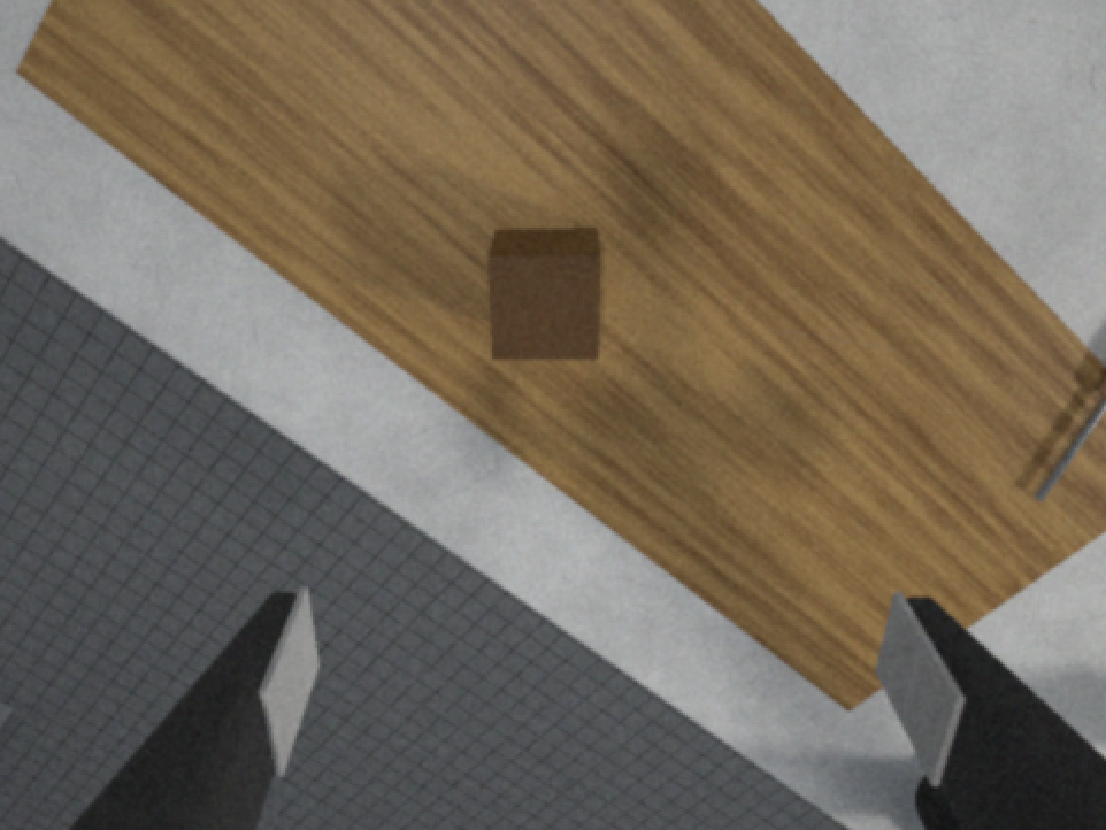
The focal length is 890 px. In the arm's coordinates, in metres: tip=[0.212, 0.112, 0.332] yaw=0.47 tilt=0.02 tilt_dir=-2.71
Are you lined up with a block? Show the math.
Block: pixel (543, 293)
Spot straight below the gripper: (577, 268)
Gap right in the picture ≈ -0.014 m
Gap up in the picture ≈ -0.011 m
Picture right, in the arm's axes = (cos(yaw), sin(yaw)) = (cos(0.47), sin(0.47)) = (0.892, 0.453)
Picture up, in the arm's axes = (-sin(yaw), cos(yaw)) = (-0.453, 0.892)
Move = gap right × picture right + gap up × picture up = -0.014 × (0.892, 0.453) + (-0.011) × (-0.453, 0.892) = (-0.008, -0.016) m
Goal = tip + move = (0.212, 0.112) + (-0.008, -0.016) = (0.204, 0.096) m
Length of the move = √((-0.008)² + (-0.016)²) = 0.018 m
Lined up (within 0.02 m)? 0.018 < 0.02, so yes
